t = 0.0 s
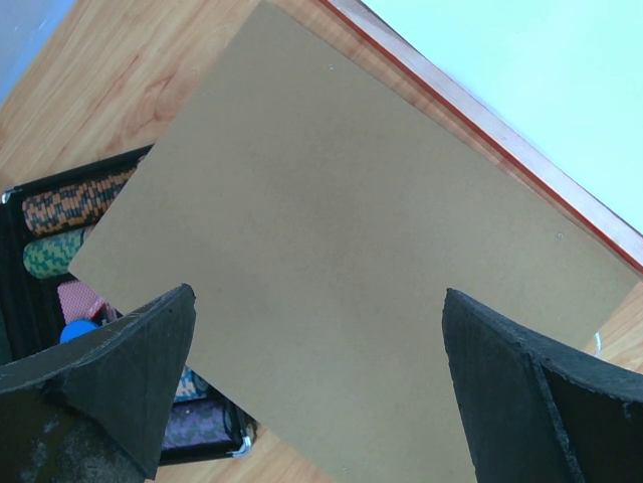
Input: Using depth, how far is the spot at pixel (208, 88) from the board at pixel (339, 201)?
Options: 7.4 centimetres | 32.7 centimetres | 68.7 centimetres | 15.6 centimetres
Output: 15.6 centimetres
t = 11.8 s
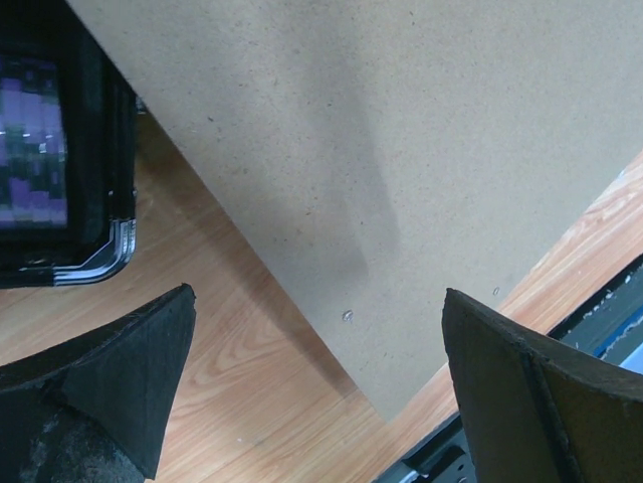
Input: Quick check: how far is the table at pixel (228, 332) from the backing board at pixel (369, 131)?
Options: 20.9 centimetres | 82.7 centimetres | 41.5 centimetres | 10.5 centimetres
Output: 10.5 centimetres
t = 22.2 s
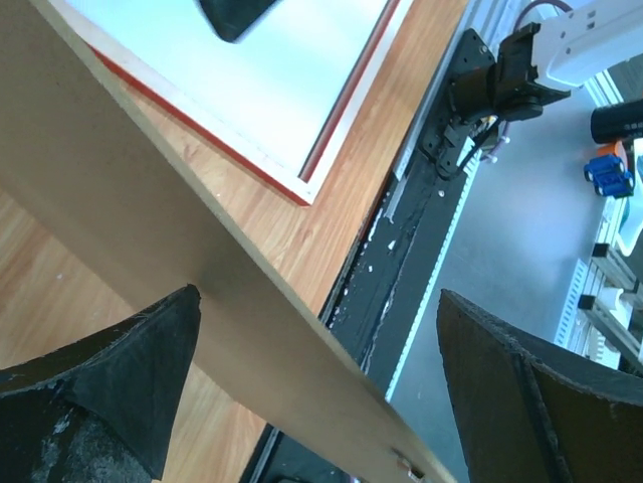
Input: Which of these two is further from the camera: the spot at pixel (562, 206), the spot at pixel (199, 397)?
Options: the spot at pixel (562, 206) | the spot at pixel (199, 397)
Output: the spot at pixel (562, 206)
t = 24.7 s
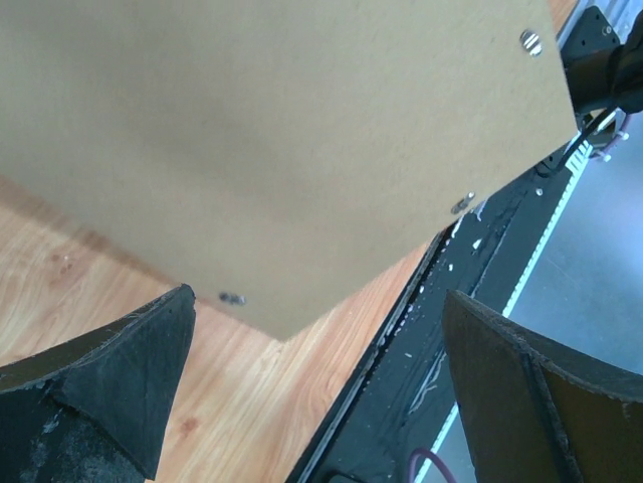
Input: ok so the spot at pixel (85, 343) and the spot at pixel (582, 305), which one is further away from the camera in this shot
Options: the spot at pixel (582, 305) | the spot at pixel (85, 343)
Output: the spot at pixel (582, 305)
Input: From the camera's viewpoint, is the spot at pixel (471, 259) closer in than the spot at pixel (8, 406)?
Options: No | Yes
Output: No
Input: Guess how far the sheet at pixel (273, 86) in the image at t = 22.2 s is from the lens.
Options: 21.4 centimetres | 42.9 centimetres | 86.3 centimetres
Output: 42.9 centimetres
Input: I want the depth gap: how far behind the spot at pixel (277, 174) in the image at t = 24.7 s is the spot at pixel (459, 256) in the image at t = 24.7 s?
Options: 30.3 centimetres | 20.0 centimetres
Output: 20.0 centimetres
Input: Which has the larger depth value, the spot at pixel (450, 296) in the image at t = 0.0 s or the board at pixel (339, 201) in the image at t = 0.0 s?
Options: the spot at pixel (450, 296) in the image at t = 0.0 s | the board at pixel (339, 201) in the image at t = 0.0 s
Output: the board at pixel (339, 201) in the image at t = 0.0 s
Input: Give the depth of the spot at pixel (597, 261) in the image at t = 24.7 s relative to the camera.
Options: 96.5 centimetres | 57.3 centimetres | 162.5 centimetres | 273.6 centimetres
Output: 57.3 centimetres
